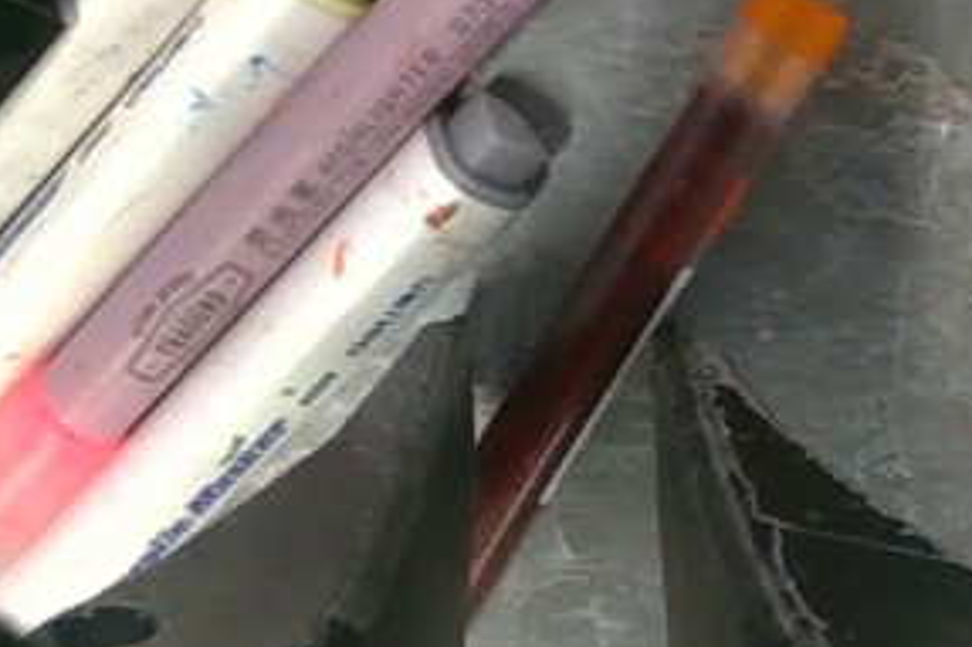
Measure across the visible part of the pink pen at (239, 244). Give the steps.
True span ≈ 1.1 cm
Edges: (194, 202), (273, 276)
Span in the image = √((273 − 194)² + (276 − 202)²) = 108 px
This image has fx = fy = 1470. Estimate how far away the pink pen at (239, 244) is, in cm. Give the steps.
Depth = focal length × true span / span in the image = 1470 × 1.1 / 108 = 15.0 cm
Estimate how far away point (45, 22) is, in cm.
14.0
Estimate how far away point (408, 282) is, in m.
0.147
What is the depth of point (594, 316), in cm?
14.8
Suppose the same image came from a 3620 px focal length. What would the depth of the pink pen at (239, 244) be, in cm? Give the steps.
Depth = focal length × true span / span in the image = 3620 × 1.1 / 108 = 36.9 cm
